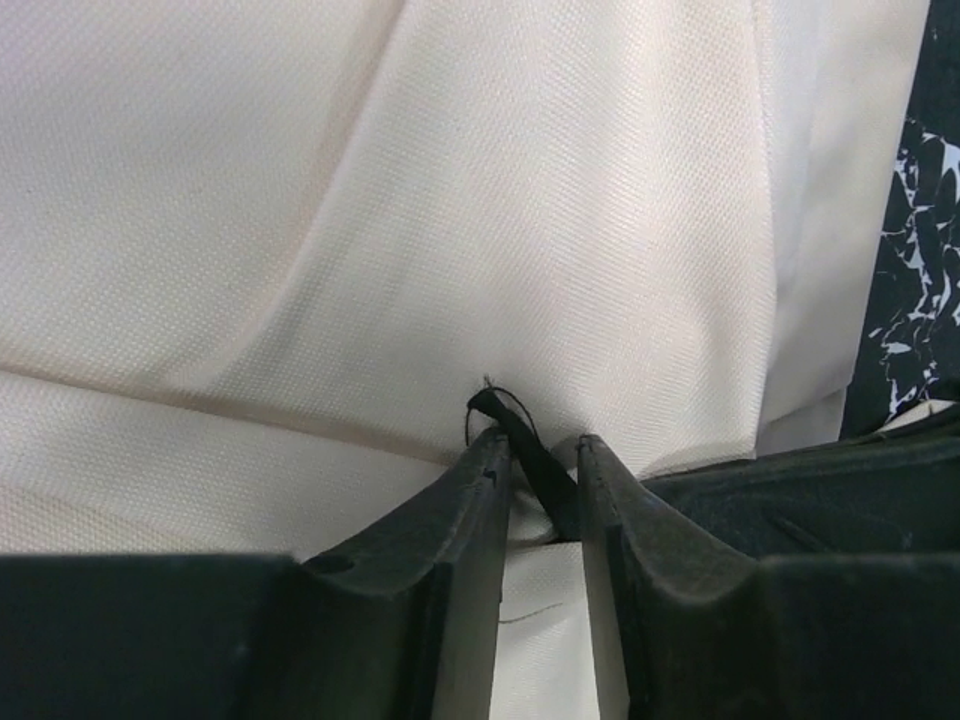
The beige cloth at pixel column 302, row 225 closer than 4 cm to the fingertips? No.
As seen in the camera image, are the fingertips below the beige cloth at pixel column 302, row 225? Yes.
